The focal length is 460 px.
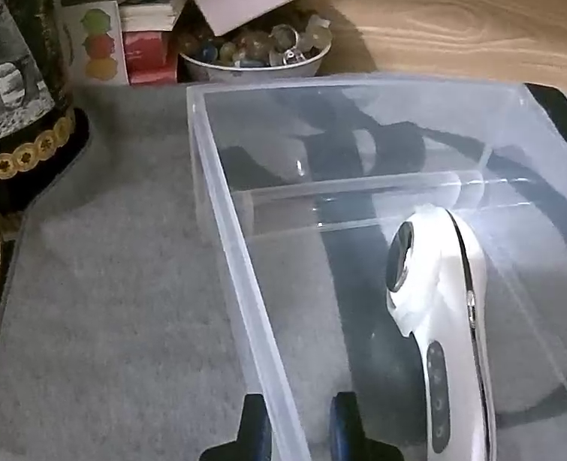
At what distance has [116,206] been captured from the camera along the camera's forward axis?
0.232m

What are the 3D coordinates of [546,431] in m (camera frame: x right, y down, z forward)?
(0.112, 0.082, 0.159)

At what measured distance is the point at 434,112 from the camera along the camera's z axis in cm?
20.2

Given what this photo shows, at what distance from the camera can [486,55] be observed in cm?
39.6

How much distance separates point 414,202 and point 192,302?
12.8 cm

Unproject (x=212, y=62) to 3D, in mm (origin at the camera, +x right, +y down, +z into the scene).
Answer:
(-46, -110, 284)

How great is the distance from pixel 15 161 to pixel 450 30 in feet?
1.201

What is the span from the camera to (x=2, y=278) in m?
0.203

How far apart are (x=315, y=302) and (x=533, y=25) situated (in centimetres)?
37.4

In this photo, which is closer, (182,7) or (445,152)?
(445,152)

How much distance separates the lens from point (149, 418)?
0.160 metres

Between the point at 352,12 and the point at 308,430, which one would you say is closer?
the point at 308,430

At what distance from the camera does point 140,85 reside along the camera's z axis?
0.266m

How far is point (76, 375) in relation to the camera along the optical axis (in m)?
0.170

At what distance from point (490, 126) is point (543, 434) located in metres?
0.149

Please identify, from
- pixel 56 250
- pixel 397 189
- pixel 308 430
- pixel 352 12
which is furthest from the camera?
pixel 352 12

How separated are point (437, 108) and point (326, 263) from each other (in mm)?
90

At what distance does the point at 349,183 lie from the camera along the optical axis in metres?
0.227

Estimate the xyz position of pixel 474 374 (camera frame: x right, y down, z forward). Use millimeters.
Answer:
(63, 46, 138)

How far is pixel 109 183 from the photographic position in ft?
0.789

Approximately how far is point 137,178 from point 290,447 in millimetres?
194

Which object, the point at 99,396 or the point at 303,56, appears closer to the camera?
the point at 99,396

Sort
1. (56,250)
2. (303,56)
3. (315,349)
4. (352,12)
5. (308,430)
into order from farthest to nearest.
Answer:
(352,12), (303,56), (56,250), (315,349), (308,430)
